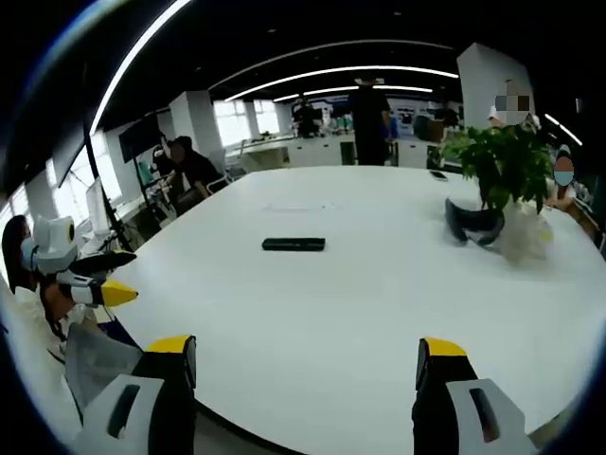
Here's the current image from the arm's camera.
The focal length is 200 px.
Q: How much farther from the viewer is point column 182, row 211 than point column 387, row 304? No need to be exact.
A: 5ft
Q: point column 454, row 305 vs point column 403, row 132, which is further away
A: point column 403, row 132
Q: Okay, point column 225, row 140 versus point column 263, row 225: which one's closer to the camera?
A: point column 263, row 225
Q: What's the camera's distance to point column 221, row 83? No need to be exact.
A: 9ft
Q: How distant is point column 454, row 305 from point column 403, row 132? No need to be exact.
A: 10ft
